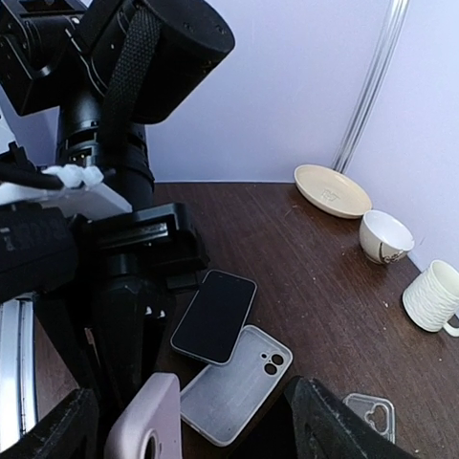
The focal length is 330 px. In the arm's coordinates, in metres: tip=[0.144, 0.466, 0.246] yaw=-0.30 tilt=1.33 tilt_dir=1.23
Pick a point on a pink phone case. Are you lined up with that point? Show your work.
Pink phone case: pixel (145, 432)
Where the gripper would land, going straight down: (175, 440)
Error right in the image: about -0.014 m
Error up in the image: about -0.006 m, ignoring height (the point only appears above the landing spot because of the viewpoint)
Image right, in the arm's axes = (cos(yaw), sin(yaw)) = (cos(-0.30), sin(-0.30)) = (0.955, -0.296)
Image up, in the arm's axes = (-sin(yaw), cos(yaw)) = (0.296, 0.955)
Move = error right * image right + error up * image up = -0.014 * (0.955, -0.296) + (-0.006) * (0.296, 0.955) = (-0.015, -0.002) m
New position = tip + move = (0.144, 0.466) + (-0.015, -0.002) = (0.129, 0.464) m
Distance to move = sqrt((-0.015)^2 + (-0.002)^2) = 0.015 m
Lined up (within 0.02 m)? 0.015 < 0.02, so yes
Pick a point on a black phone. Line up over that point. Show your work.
Black phone: pixel (206, 335)
Where the gripper would land, going straight down: (175, 440)
Error right in the image: about 0.052 m
Error up in the image: about 0.172 m
Image right, in the arm's axes = (cos(yaw), sin(yaw)) = (cos(-0.30), sin(-0.30)) = (0.955, -0.296)
Image up, in the arm's axes = (-sin(yaw), cos(yaw)) = (0.296, 0.955)
Move = error right * image right + error up * image up = 0.052 * (0.955, -0.296) + 0.172 * (0.296, 0.955) = (0.101, 0.149) m
New position = tip + move = (0.144, 0.466) + (0.101, 0.149) = (0.245, 0.615) m
Distance to move = sqrt(0.101^2 + 0.149^2) = 0.180 m
Lined up to begin with (within 0.02 m)? 0.180 >= 0.02, so no
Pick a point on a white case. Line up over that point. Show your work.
White case: pixel (222, 399)
Where the gripper would land, going straight down: (175, 440)
Error right in the image: about 0.071 m
Error up in the image: about 0.096 m
Image right, in the arm's axes = (cos(yaw), sin(yaw)) = (cos(-0.30), sin(-0.30)) = (0.955, -0.296)
Image up, in the arm's axes = (-sin(yaw), cos(yaw)) = (0.296, 0.955)
Move = error right * image right + error up * image up = 0.071 * (0.955, -0.296) + 0.096 * (0.296, 0.955) = (0.096, 0.071) m
New position = tip + move = (0.144, 0.466) + (0.096, 0.071) = (0.240, 0.537) m
Distance to move = sqrt(0.096^2 + 0.071^2) = 0.119 m
Lined up to begin with (within 0.02 m)? 0.119 >= 0.02, so no
